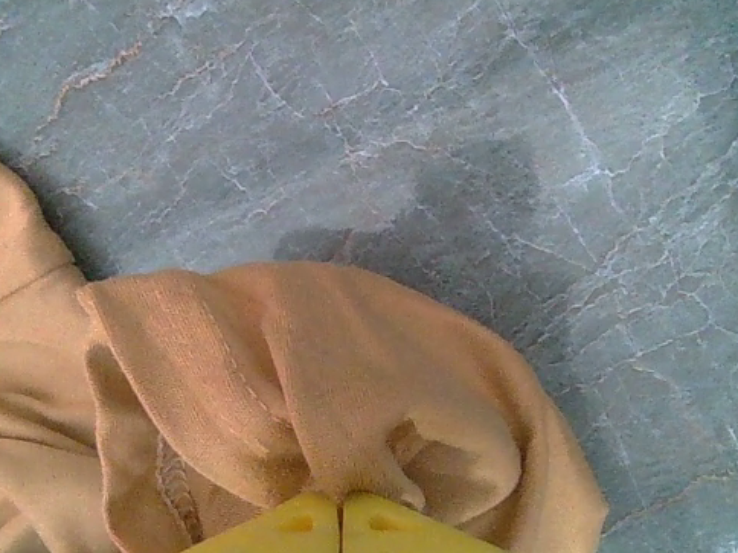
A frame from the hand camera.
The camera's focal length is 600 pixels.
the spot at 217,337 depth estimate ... 9.8 centimetres.
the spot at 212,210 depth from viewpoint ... 15.8 centimetres.
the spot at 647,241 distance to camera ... 14.1 centimetres.
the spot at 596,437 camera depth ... 14.9 centimetres.
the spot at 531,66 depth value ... 14.0 centimetres.
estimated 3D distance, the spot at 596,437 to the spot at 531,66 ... 9.1 centimetres.
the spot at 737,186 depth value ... 13.7 centimetres.
